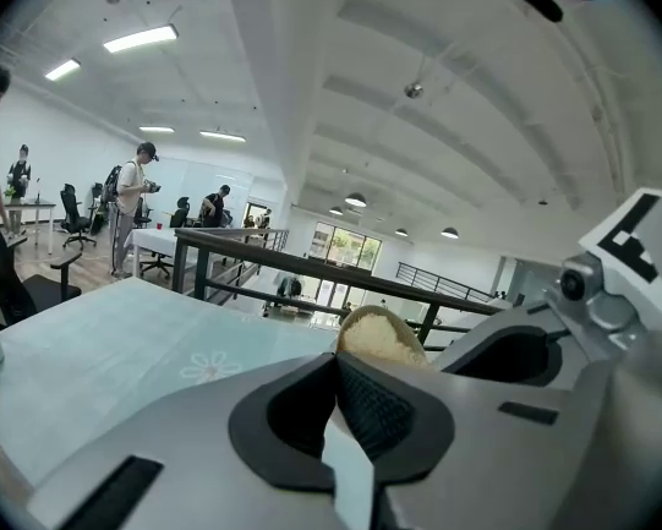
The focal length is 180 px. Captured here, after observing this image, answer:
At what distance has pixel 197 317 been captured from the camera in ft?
1.907

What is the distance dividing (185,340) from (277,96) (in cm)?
179.9

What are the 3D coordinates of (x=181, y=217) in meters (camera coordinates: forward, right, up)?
(2.092, -2.057, 0.653)

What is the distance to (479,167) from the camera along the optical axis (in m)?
3.019

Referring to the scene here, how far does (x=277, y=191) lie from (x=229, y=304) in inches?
160.66

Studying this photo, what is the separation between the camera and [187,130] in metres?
3.700

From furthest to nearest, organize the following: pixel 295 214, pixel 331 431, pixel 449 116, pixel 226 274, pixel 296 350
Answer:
1. pixel 295 214
2. pixel 449 116
3. pixel 226 274
4. pixel 296 350
5. pixel 331 431

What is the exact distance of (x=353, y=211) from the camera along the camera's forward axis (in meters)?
6.334

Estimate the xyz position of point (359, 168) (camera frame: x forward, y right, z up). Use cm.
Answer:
(501.5, 82.5, 285.8)

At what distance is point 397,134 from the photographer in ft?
10.402

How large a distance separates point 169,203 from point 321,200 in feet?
15.848

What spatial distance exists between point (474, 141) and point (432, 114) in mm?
1003

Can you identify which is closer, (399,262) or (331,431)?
(331,431)

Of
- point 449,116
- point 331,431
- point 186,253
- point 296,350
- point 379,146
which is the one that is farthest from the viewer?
point 379,146

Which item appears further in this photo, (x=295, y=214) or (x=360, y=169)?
(x=295, y=214)

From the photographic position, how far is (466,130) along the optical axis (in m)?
2.332

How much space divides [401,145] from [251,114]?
3487mm

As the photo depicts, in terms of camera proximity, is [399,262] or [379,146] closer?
[379,146]

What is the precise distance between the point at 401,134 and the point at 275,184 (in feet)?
11.694

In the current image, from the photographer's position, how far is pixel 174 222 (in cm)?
205.9

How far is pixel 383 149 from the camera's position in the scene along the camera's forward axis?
3.840 metres

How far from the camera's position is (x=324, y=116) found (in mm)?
3202

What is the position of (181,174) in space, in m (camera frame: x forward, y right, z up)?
(4.102, -4.284, 2.584)
